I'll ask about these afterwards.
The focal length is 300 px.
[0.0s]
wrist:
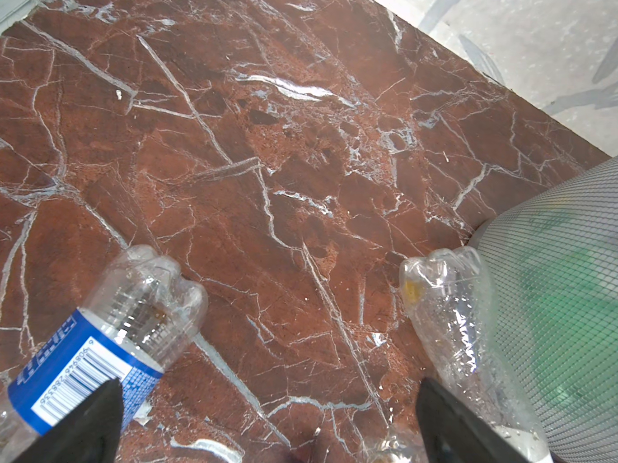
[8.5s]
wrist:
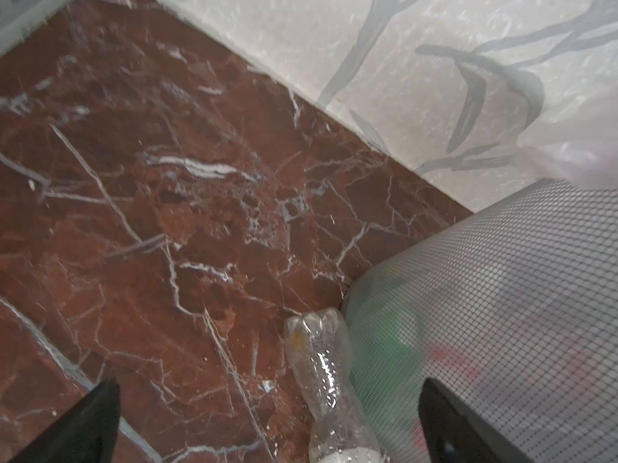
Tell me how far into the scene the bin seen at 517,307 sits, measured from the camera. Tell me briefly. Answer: I'd say 19.9 centimeters.
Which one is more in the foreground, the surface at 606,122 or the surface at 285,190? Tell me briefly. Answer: The surface at 606,122 sits closer.
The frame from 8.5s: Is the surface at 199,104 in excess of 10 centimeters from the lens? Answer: Yes
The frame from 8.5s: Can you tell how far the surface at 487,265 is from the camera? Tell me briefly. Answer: 22.3 centimeters.
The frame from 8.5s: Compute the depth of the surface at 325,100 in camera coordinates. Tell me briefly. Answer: Roughly 47.4 centimeters.
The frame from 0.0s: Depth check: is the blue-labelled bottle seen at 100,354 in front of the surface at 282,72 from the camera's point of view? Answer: Yes
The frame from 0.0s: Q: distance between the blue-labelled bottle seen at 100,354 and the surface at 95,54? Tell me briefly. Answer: Looks like 23.2 centimeters.
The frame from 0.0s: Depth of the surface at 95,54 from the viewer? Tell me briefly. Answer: 23.1 centimeters.
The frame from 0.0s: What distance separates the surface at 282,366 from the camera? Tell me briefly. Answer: Depth: 21.9 centimeters.
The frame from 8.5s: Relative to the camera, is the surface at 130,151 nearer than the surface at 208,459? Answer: No
